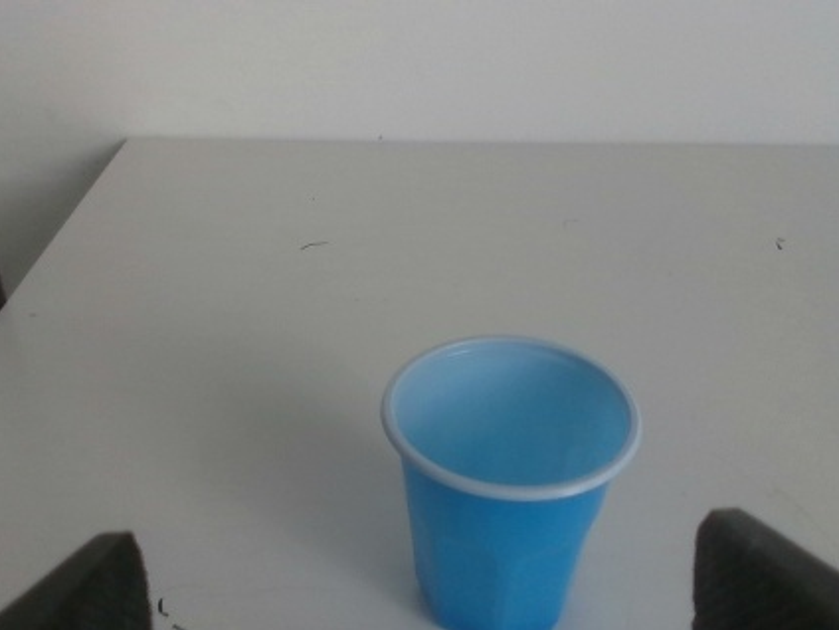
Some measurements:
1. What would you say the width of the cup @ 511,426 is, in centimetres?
6.6 centimetres.
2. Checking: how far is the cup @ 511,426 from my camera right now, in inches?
12.0 inches.
